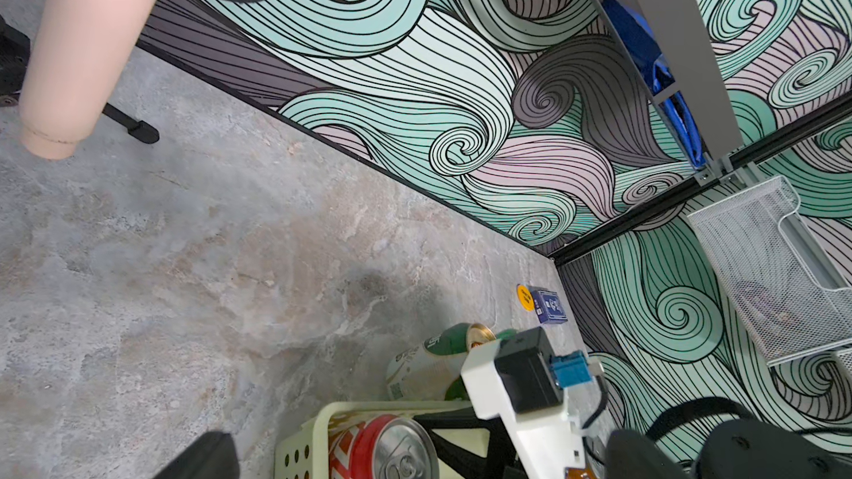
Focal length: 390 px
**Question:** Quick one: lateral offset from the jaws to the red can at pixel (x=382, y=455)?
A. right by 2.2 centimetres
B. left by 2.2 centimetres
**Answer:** B.

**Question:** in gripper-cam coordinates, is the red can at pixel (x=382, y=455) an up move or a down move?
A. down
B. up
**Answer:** A.

